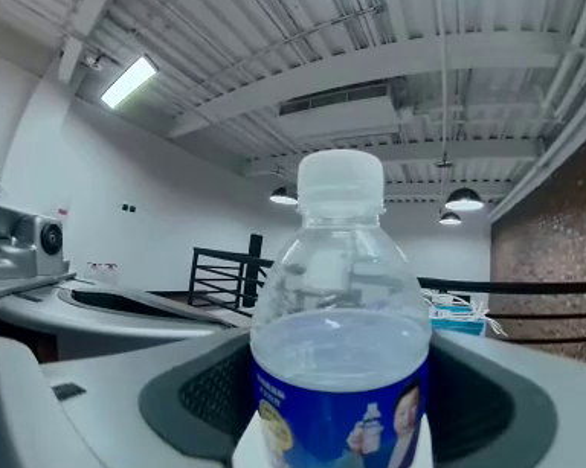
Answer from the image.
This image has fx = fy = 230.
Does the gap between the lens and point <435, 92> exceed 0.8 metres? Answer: yes
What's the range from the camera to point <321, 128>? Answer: 2.6 metres
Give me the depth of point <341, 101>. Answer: 2.1 metres
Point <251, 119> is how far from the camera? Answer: 3.1 metres
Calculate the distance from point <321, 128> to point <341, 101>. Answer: 0.5 metres
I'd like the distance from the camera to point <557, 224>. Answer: 1.6 metres
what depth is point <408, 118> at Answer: 2.0 metres
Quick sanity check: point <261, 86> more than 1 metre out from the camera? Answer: yes
